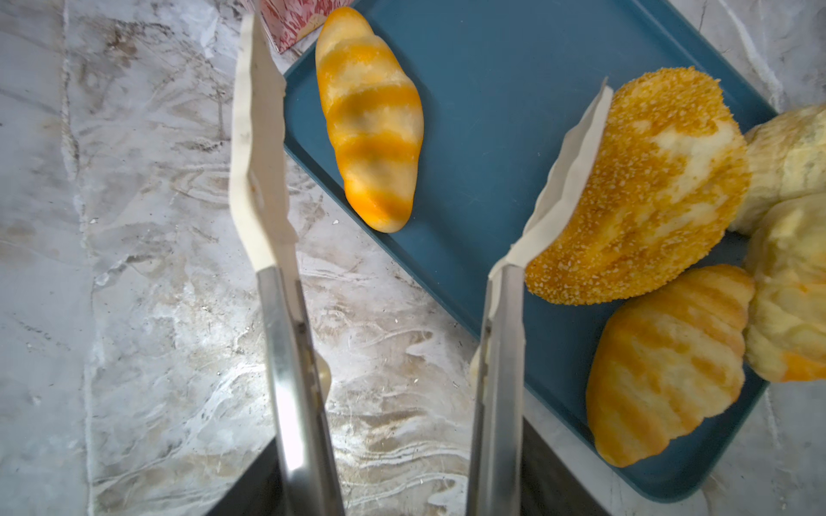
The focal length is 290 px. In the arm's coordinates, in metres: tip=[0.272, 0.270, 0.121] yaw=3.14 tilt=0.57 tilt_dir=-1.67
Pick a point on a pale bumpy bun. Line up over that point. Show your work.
Pale bumpy bun: pixel (667, 377)
Spot straight below the gripper: (394, 351)
Offset right in the picture ≈ 0.153 m
Offset up in the picture ≈ -0.009 m
Picture right, in the arm's axes = (cos(yaw), sin(yaw)) = (cos(3.14), sin(3.14)) = (-1.000, 0.002)
Picture up, in the arm's axes = (-sin(yaw), cos(yaw)) = (-0.002, -1.000)
Move = offset right × picture right + offset up × picture up = 0.153 × (-1.000, 0.002) + (-0.009) × (-0.002, -1.000) = (-0.153, 0.009) m
New position = tip + move = (0.272, 0.270) + (-0.153, 0.009) = (0.119, 0.279) m
Length of the move = √((-0.153)² + 0.009²) = 0.153 m
Lined up before the move (within 0.02 m)? 0.153 ≥ 0.02, so no
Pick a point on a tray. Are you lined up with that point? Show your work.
Tray: pixel (506, 65)
Spot straight below the gripper: (394, 351)
Offset right in the picture ≈ 0.081 m
Offset up in the picture ≈ 0.190 m
Picture right, in the arm's axes = (cos(yaw), sin(yaw)) = (cos(3.14), sin(3.14)) = (-1.000, 0.002)
Picture up, in the arm's axes = (-sin(yaw), cos(yaw)) = (-0.002, -1.000)
Move = offset right × picture right + offset up × picture up = 0.081 × (-1.000, 0.002) + 0.190 × (-0.002, -1.000) = (-0.081, -0.190) m
New position = tip + move = (0.272, 0.270) + (-0.081, -0.190) = (0.191, 0.080) m
Length of the move = √((-0.081)² + (-0.190)²) = 0.207 m
Lined up (within 0.02 m)? 0.207 ≥ 0.02, so no
